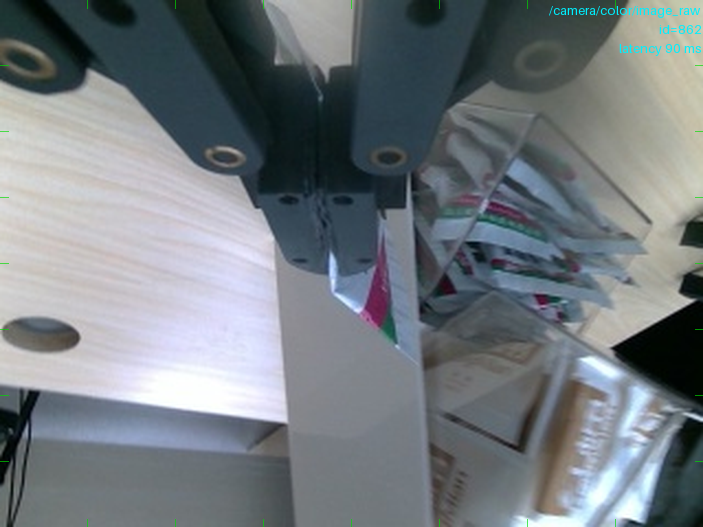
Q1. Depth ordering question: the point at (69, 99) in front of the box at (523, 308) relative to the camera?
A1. No

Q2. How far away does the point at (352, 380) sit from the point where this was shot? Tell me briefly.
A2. Close to 22.3cm.

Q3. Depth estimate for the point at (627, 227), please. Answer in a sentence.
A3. That's 25.5cm.

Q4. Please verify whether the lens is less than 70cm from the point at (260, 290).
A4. Yes

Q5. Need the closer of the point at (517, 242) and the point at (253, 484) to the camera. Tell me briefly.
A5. The point at (517, 242), I think.

